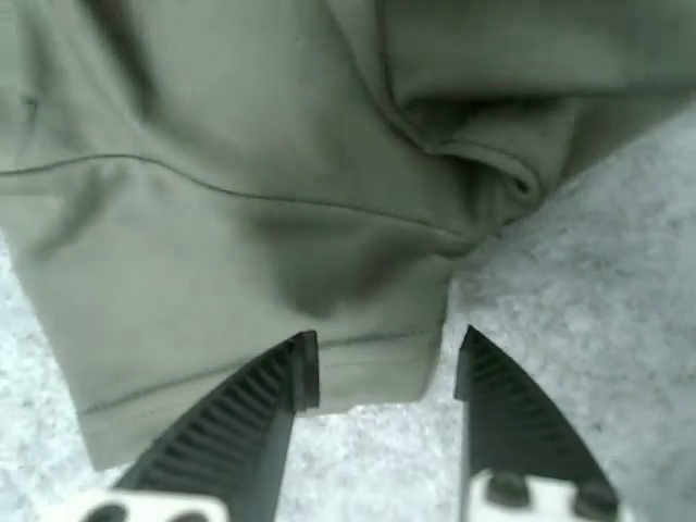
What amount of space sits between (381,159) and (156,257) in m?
0.07

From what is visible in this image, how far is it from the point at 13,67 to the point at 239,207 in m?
0.07

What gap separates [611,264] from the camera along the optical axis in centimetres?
13.3

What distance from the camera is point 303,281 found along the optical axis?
0.14 m

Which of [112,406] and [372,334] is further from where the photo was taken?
[112,406]

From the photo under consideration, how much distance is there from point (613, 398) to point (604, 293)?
0.103 feet

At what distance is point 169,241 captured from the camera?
0.471ft

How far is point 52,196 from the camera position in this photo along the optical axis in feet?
0.47

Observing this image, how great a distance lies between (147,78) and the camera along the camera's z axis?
135 mm

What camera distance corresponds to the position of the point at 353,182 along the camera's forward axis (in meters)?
0.13

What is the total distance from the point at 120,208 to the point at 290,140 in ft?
0.18

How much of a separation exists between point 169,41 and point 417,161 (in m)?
0.07

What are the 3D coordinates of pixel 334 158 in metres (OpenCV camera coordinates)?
(-0.003, -0.028, 0.134)

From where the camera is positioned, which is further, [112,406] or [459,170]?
[112,406]

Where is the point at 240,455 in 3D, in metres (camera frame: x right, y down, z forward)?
(-0.019, 0.035, 0.089)

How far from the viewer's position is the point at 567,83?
0.12 meters

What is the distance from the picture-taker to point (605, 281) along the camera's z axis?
0.440ft

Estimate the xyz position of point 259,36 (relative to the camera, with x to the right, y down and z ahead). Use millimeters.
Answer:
(-22, -59, 128)

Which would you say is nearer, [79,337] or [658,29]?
[658,29]

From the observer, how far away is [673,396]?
138mm

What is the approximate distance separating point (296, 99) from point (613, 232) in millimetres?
91
